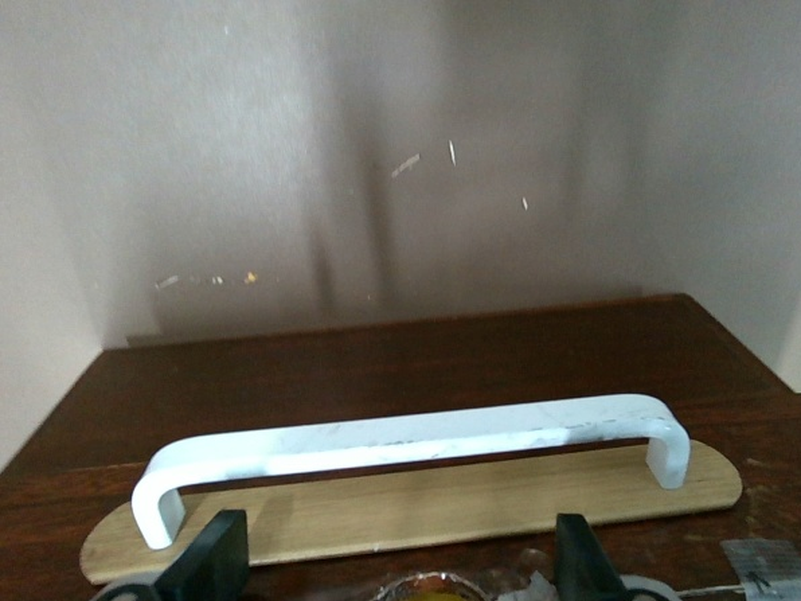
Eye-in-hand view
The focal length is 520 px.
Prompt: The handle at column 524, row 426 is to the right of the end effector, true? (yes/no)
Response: Yes.

